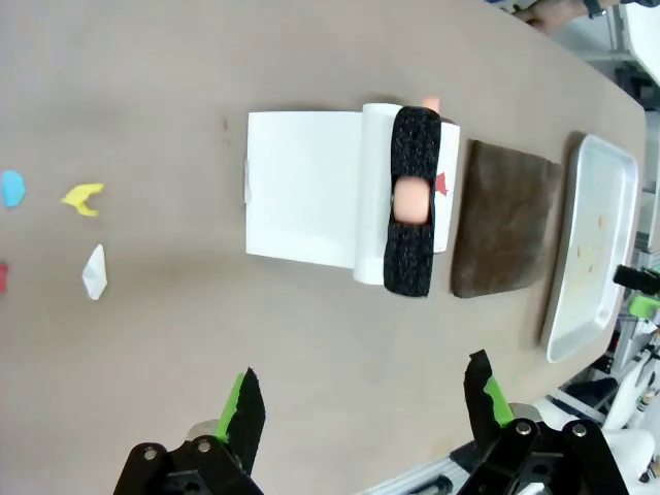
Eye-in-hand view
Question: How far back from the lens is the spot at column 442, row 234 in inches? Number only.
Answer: 11.3

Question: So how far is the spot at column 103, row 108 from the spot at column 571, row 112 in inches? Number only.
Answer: 21.8

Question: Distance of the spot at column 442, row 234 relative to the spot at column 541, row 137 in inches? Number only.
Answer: 10.0

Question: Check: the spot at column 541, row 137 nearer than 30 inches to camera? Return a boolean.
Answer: True

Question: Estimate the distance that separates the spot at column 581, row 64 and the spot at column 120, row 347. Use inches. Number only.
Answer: 26.4

